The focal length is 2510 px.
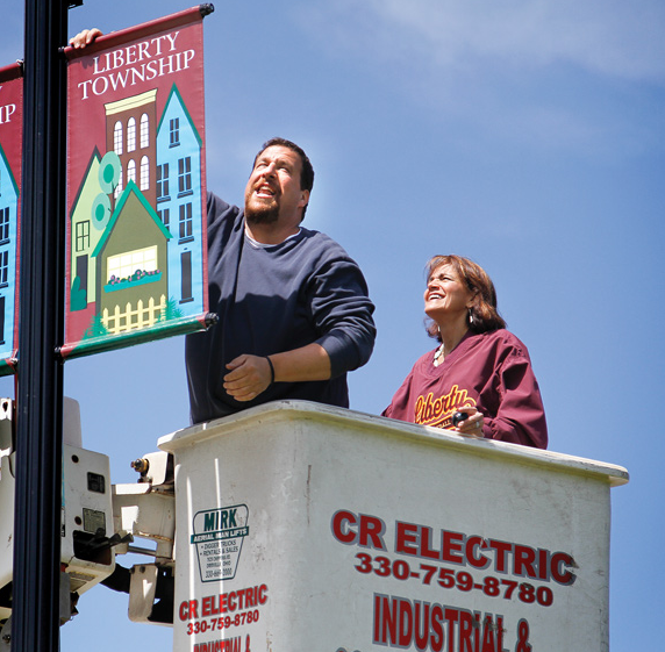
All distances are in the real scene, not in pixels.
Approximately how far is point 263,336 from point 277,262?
1.19 ft

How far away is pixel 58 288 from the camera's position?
8339 millimetres

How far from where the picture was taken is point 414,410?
390 inches

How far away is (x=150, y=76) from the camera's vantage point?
8.29m

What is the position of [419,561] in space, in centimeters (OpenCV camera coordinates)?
(27, 73, 780)

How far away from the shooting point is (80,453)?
885 cm

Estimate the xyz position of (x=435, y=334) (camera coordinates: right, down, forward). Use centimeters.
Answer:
(44, 4, 1082)

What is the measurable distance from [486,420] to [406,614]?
4.69 feet

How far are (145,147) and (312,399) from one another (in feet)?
3.47

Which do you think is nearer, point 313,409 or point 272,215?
point 313,409

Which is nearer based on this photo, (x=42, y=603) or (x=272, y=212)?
(x=42, y=603)

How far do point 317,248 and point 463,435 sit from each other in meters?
1.15

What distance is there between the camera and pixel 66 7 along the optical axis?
8.86 m

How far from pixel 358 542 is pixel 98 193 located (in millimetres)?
1602

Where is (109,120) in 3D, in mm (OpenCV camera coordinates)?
(-750, -693, 8446)

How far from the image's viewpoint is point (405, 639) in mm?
7678

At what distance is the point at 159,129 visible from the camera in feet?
26.8

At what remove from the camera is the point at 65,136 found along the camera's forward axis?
865cm

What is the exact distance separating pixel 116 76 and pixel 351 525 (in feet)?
6.13

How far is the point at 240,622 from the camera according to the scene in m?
7.53

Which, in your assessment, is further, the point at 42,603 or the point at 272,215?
the point at 272,215
